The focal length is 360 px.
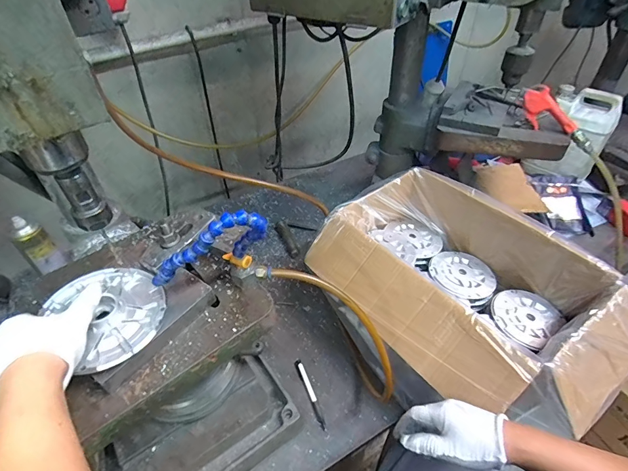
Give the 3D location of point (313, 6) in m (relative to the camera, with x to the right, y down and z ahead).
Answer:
(-0.001, -0.401, 0.639)

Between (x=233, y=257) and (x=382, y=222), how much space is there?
0.48 metres

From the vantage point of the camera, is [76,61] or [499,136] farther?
[499,136]

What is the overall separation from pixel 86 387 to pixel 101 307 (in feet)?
0.28

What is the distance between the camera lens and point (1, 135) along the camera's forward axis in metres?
0.26

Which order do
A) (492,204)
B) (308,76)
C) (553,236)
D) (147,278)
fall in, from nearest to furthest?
(147,278) < (553,236) < (492,204) < (308,76)

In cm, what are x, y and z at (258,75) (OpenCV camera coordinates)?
(-17.4, -49.8, 113.9)

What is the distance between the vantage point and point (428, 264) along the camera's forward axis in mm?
802

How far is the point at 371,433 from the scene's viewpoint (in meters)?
0.64

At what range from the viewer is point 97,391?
1.277 ft

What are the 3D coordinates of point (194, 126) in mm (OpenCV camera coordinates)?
(-364, -331, 1112)

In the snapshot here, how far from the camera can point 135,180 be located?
113.8cm

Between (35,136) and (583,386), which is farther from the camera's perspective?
(583,386)

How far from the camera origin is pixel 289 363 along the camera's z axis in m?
0.74

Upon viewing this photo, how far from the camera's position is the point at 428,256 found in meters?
0.81

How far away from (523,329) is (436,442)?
33.8 centimetres

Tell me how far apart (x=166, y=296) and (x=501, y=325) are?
580 millimetres

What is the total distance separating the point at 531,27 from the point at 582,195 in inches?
21.79

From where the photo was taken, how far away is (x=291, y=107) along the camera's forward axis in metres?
1.30

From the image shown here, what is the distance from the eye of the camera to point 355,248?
696 millimetres

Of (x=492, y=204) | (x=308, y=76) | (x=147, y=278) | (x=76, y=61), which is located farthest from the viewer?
(x=308, y=76)

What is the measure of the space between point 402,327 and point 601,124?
2.696ft

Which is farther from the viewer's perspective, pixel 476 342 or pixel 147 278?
pixel 476 342
